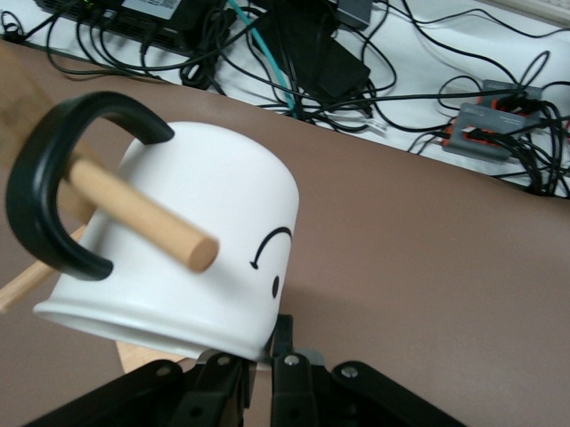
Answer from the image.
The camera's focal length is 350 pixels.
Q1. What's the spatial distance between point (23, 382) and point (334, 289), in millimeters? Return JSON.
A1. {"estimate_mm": 343}

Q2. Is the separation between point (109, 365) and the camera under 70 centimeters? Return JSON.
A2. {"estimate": true}

